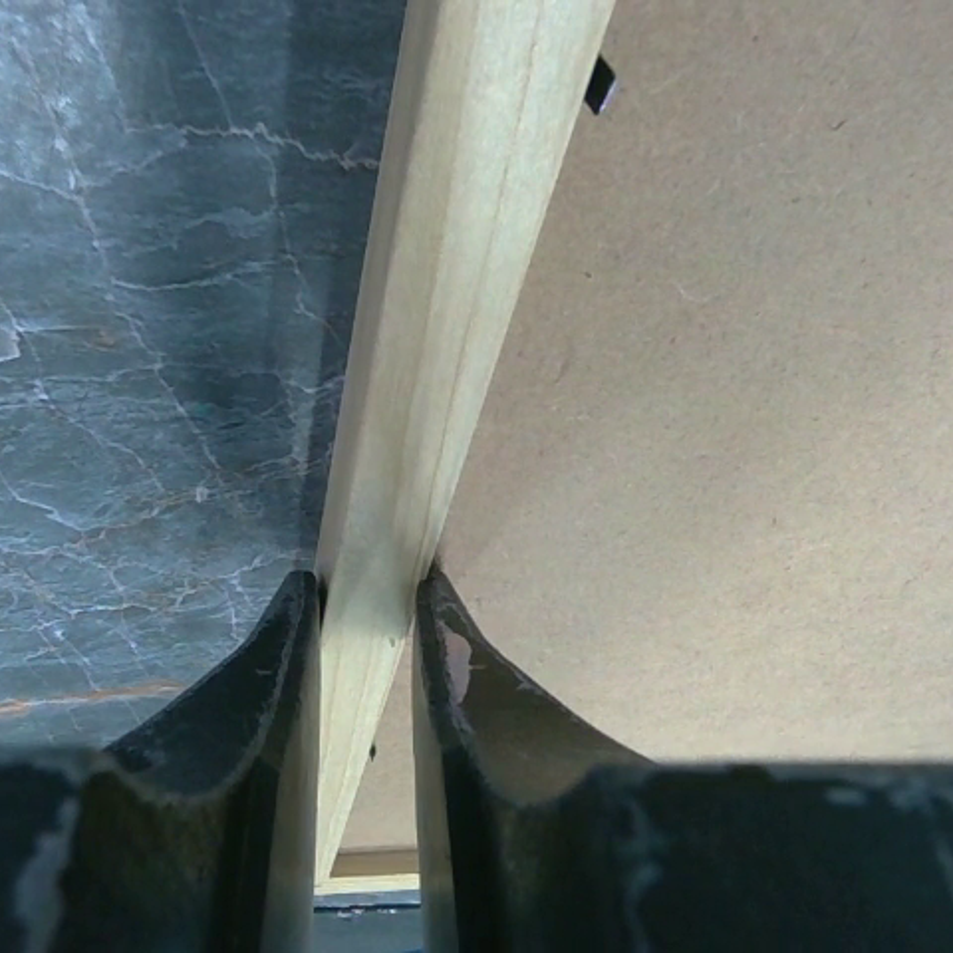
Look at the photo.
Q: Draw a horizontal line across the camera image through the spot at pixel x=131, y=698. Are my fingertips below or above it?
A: Above.
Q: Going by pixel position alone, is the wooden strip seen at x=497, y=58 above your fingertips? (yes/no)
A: Yes.
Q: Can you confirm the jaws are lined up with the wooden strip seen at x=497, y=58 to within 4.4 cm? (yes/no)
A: No.
